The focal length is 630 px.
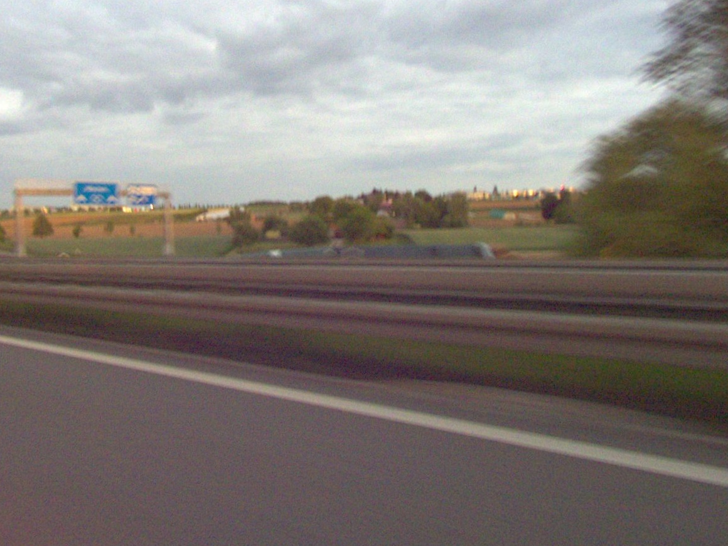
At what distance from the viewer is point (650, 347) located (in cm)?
551

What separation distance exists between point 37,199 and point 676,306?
62.6 metres

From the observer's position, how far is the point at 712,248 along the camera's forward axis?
41076 mm

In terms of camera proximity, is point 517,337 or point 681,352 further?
point 517,337

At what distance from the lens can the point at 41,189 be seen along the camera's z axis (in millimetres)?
58346

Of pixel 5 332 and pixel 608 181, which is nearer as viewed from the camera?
pixel 5 332

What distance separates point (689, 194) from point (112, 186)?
2057 inches

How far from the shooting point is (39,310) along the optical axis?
1218cm

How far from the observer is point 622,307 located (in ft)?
28.0

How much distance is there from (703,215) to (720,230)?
10484 mm

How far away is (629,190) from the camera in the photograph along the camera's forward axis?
45814 millimetres

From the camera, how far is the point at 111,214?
210ft

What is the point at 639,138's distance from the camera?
4975cm

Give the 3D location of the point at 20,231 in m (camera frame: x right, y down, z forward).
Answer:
(-33.52, -3.87, 57.08)

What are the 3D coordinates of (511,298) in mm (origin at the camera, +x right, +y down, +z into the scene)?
(2040, 342, 9310)

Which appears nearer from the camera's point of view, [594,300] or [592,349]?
[592,349]

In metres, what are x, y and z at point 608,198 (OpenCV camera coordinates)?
(16.54, -5.09, 45.76)

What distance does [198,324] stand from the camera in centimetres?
1042

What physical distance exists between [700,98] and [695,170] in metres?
18.8

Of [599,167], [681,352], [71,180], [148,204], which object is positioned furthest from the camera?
[148,204]

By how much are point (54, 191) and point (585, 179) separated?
49147 mm

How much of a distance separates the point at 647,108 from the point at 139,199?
49662 millimetres

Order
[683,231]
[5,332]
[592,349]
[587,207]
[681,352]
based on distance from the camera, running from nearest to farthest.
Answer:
[681,352] → [592,349] → [5,332] → [683,231] → [587,207]
